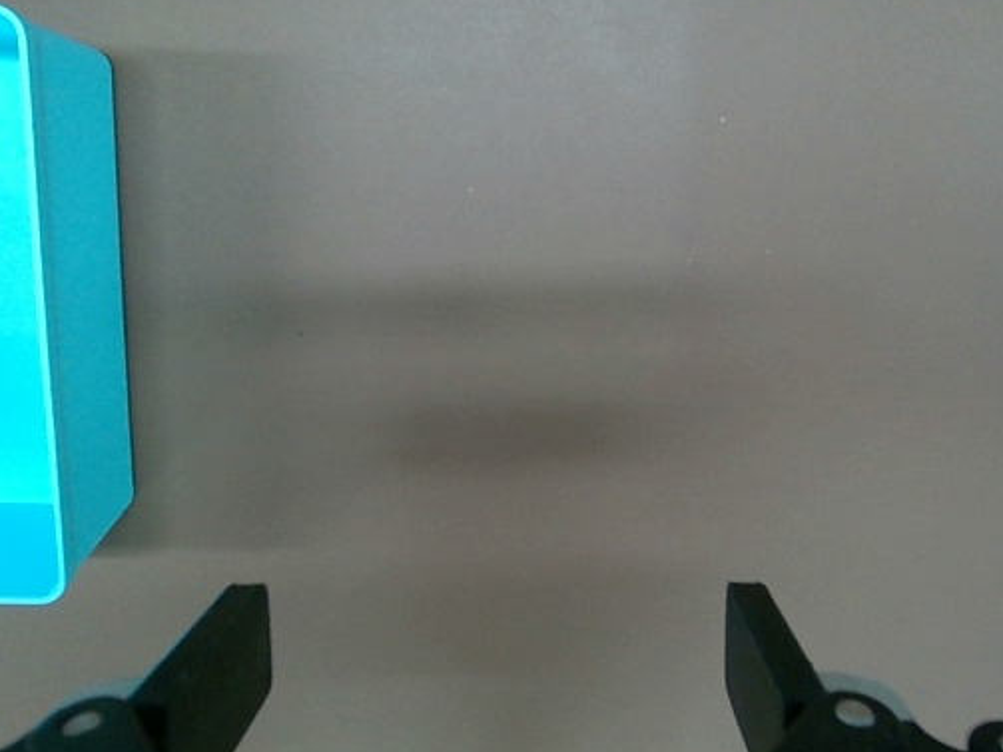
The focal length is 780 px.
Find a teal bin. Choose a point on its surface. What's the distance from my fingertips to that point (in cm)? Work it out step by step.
Where the fingertips would meet: at (500, 596), depth ≈ 16.4 cm
Teal bin: at (16, 413), depth ≈ 51.1 cm
Ahead = object depth - fingertip depth = 51.1 - 16.4 = 34.7 cm
Right of the fingertips ≈ -34.4 cm
Down from the fingertips ≈ 1.1 cm
Distance = sqrt(ahead^2 + right^2 + down^2) = sqrt(34.7^2 + (-34.4)^2 + 1.1^2) = 48.9 cm
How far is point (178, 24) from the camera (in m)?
0.461
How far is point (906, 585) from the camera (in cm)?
56.7
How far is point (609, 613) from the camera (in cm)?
56.0
